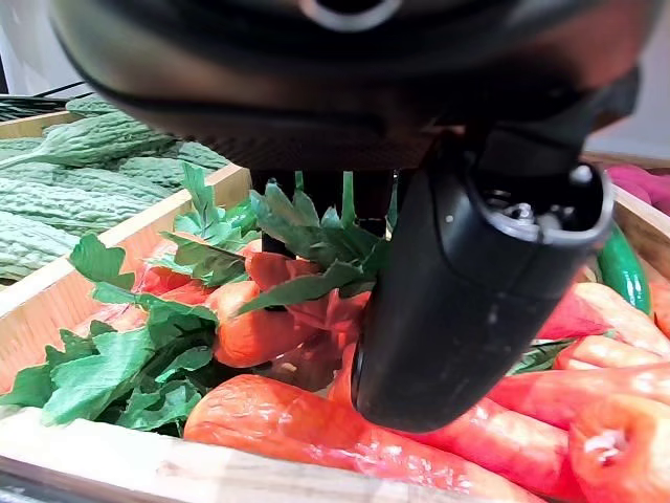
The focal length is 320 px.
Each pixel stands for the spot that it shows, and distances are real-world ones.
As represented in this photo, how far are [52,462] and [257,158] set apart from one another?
9.8 centimetres

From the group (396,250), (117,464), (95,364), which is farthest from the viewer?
(95,364)

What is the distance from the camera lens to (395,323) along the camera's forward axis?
6.4 centimetres

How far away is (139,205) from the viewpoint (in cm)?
24.8

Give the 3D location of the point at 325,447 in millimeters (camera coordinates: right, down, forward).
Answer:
(-8, 58, 100)

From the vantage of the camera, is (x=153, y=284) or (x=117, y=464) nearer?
(x=117, y=464)

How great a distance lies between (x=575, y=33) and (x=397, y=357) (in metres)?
0.057

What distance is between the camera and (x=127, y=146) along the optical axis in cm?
30.6

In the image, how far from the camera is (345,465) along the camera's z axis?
0.098 m

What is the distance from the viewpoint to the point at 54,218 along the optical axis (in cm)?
23.4

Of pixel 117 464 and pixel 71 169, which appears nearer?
pixel 117 464

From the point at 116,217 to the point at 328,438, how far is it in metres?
0.237

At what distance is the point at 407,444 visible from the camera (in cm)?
10.5

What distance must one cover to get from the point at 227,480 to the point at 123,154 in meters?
0.337

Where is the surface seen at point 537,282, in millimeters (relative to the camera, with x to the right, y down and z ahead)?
(29, 3, 49)

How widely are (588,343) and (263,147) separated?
175 millimetres

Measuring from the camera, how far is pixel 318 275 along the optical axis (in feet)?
0.340

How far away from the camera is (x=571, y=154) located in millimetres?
50

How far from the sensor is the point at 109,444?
0.292 feet

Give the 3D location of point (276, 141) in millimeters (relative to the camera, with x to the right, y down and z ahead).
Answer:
(-15, -24, 63)

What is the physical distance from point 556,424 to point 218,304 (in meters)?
0.142

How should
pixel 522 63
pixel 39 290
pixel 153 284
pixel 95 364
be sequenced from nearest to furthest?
pixel 522 63 < pixel 95 364 < pixel 39 290 < pixel 153 284

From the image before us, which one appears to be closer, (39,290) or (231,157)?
(231,157)
